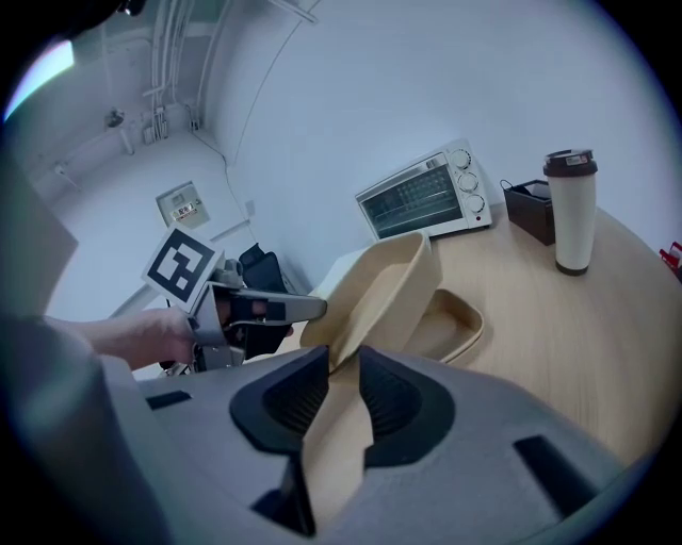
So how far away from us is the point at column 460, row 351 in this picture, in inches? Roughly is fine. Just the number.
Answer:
6
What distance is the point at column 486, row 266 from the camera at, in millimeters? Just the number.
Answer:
274
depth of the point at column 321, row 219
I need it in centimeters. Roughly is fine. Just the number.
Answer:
114
